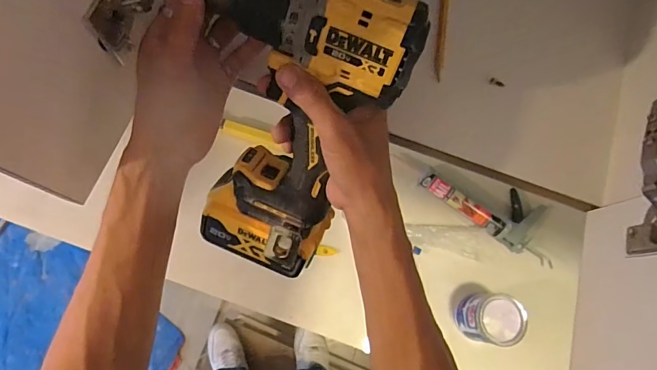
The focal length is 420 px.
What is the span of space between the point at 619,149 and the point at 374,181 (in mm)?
252

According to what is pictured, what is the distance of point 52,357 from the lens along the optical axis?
0.310 m

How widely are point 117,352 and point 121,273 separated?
0.204 feet

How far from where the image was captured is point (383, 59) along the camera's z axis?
10.72 inches

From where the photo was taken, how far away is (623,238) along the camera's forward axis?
33.8 centimetres

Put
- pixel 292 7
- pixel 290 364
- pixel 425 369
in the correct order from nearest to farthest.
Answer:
pixel 292 7
pixel 425 369
pixel 290 364

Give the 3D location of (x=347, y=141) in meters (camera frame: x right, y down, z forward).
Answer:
(0.013, -0.032, 0.305)

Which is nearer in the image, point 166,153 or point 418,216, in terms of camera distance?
point 166,153

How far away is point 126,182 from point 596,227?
0.393 metres

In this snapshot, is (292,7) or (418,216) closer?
(292,7)

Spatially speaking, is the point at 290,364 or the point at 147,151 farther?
the point at 290,364

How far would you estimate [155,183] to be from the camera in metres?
0.318

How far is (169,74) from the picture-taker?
0.990 ft

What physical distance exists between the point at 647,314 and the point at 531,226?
746 mm

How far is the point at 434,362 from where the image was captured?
13.98 inches

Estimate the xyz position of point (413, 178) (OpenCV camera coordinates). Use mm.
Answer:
(206, -15, 1023)

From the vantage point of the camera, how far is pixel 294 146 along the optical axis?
345 mm

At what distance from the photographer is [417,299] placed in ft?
1.141

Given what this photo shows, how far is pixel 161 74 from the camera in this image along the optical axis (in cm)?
30.0

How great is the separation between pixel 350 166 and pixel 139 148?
157 mm

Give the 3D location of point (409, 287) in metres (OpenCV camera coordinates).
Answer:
(0.065, 0.083, 0.340)

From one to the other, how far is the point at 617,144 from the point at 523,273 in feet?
2.319

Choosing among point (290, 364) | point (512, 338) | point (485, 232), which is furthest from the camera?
point (290, 364)
